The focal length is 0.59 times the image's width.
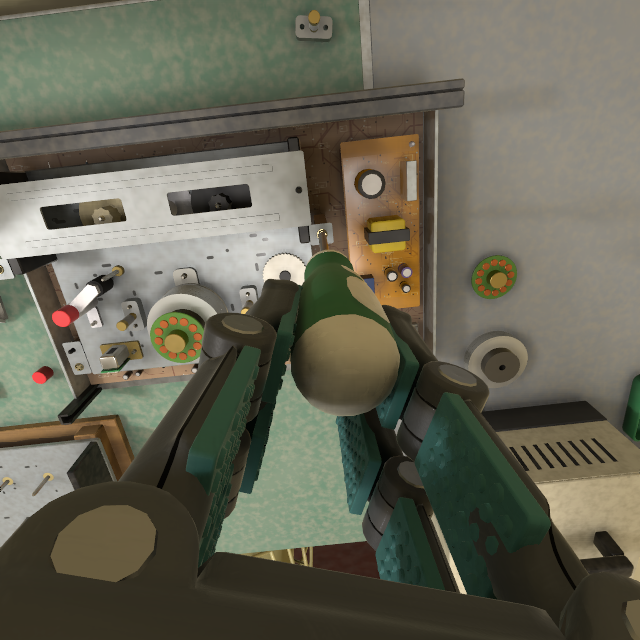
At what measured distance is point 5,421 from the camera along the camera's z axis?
1.429ft

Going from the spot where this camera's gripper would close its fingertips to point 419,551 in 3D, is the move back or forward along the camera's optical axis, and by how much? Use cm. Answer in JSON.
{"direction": "back", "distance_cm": 4.7}

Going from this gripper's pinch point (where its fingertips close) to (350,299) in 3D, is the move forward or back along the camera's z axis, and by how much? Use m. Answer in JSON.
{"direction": "back", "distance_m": 0.025}

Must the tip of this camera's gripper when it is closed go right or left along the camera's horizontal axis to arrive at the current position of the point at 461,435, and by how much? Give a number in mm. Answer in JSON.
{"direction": "right", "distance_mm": 26}

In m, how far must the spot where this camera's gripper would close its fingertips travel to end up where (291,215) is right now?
0.180

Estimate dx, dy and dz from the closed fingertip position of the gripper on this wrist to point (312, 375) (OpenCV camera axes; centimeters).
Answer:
(-0.2, -0.7, -3.7)

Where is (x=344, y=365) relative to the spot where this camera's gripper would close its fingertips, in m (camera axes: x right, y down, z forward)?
(0.005, -0.010, -0.040)

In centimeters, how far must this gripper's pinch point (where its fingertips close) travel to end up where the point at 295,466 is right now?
37.9

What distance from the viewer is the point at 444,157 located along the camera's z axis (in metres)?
0.343

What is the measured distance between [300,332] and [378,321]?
20mm

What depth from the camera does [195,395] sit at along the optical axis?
6.5 cm

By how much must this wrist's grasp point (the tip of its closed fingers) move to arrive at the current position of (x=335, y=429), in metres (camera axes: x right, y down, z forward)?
(0.017, 0.107, 0.324)

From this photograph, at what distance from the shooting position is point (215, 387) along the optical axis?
6.3 cm

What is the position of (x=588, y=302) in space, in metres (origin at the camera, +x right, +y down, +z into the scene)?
(0.275, -0.018, 0.399)

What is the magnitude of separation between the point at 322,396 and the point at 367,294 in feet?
0.114

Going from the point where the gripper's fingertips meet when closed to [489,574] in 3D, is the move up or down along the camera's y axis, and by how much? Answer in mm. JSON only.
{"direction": "down", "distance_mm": 18}

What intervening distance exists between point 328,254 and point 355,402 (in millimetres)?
90

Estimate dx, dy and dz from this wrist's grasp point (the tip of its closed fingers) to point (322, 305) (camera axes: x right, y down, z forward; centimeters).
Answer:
(0.0, -2.4, -2.6)

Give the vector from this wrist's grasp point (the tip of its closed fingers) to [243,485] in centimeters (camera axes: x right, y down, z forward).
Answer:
(-2.2, 2.5, -2.1)

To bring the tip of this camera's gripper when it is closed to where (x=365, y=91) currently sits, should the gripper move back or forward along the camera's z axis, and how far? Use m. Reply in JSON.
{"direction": "forward", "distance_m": 0.118}
